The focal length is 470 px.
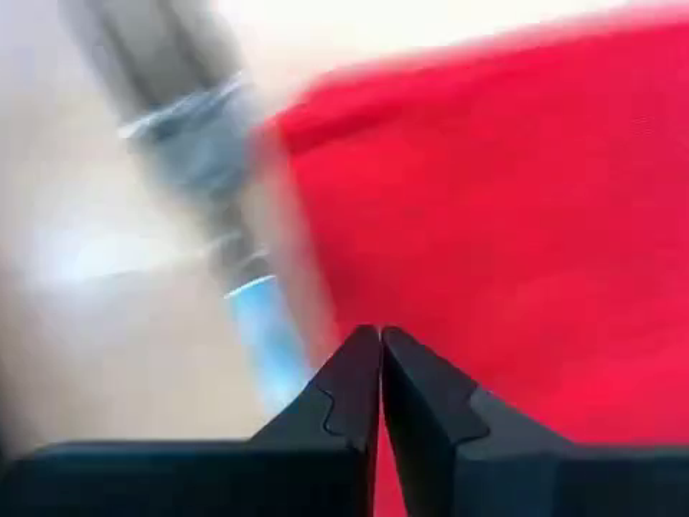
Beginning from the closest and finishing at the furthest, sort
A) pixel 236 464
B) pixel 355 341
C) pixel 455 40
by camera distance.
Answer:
pixel 236 464
pixel 355 341
pixel 455 40

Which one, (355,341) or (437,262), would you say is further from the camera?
(437,262)

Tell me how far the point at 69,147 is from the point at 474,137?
10.9cm

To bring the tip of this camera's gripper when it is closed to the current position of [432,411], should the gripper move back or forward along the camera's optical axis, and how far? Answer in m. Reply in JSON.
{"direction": "back", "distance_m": 0.043}

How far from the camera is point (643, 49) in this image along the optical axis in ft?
0.42

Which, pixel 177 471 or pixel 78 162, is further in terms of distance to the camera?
pixel 78 162

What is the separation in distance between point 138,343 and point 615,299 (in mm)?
147

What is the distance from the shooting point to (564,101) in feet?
0.42

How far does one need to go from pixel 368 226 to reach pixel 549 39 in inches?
2.72

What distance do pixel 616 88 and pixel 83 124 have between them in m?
0.14

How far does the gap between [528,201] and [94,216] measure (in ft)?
0.40

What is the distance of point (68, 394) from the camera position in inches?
5.61

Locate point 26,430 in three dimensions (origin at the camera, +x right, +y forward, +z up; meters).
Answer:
(-0.102, 0.145, -0.055)

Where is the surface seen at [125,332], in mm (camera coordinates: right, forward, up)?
(-66, 139, -22)

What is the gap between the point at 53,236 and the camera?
5.10 inches

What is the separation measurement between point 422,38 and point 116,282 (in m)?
0.11

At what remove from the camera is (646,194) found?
5.41 inches

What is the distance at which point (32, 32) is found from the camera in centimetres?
11.6

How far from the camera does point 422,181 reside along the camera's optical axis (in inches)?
5.06

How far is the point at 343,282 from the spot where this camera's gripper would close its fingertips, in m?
0.03

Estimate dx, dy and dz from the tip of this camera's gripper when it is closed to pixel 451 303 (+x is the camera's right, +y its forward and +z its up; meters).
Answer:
(0.023, 0.028, 0.007)

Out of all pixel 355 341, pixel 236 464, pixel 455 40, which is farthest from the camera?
pixel 455 40

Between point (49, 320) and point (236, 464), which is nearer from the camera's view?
point (236, 464)

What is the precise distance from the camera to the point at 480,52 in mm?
123

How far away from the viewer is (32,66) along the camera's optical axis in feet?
0.39

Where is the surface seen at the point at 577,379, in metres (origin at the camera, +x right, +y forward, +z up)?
(0.074, 0.148, -0.039)

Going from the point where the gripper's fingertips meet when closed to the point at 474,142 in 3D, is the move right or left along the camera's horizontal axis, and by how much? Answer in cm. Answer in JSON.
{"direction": "right", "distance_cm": 2.7}
